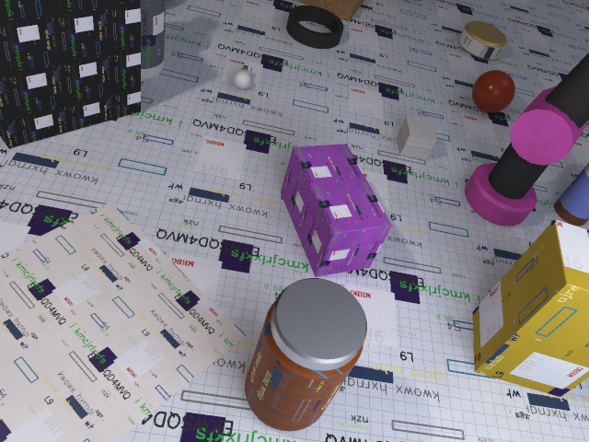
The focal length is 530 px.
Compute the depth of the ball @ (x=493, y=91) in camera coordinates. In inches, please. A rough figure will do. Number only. 32
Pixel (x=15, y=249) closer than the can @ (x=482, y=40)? Yes
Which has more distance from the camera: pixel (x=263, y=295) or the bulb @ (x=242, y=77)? bulb @ (x=242, y=77)
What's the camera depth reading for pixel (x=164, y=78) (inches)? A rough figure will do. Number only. 29
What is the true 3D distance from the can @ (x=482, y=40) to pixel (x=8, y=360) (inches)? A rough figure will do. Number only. 35
